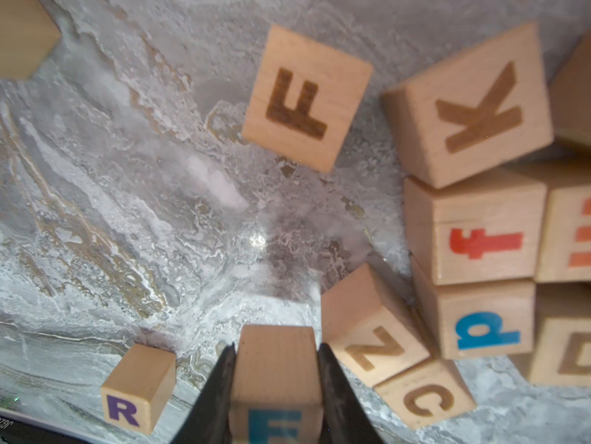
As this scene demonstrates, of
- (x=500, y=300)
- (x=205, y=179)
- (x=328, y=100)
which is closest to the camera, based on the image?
(x=328, y=100)

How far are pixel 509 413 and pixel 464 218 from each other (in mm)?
138

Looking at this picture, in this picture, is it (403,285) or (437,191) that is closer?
(437,191)

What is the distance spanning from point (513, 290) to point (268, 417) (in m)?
0.09

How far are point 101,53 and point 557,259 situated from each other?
178mm

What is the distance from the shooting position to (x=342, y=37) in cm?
9.0

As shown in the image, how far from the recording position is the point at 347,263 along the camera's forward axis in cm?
12.1

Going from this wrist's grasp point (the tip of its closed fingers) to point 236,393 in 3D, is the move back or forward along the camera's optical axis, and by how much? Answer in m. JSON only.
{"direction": "back", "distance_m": 0.019}

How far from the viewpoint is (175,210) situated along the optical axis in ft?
0.39

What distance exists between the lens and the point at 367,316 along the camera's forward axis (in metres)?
0.10

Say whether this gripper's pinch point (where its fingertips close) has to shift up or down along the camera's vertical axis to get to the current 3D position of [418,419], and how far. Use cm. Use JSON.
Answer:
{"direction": "down", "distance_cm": 3.0}

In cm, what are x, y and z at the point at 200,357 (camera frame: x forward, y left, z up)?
(15.4, 6.1, -8.0)

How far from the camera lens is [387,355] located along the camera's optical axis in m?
0.10

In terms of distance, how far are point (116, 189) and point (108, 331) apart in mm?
96

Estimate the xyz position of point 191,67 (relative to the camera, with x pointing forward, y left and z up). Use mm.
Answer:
(95, 42, 58)

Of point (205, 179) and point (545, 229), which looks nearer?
point (545, 229)

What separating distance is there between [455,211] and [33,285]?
0.744 ft

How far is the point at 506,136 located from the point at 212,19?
102 mm

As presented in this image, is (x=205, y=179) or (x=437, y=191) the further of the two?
(x=205, y=179)

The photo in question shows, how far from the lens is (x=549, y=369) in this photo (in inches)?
3.93

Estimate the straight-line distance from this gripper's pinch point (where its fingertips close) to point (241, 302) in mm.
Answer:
46

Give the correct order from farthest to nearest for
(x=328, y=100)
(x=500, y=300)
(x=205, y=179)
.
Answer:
(x=205, y=179) > (x=500, y=300) > (x=328, y=100)

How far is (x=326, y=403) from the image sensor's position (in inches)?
2.88

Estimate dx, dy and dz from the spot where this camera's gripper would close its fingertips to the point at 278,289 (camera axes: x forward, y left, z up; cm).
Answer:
(3.5, 0.1, 1.7)

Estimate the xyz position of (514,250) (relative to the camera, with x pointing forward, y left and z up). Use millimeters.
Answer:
(84, -67, -8)

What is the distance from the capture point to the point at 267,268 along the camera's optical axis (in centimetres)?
12.6

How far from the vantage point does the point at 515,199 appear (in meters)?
0.08
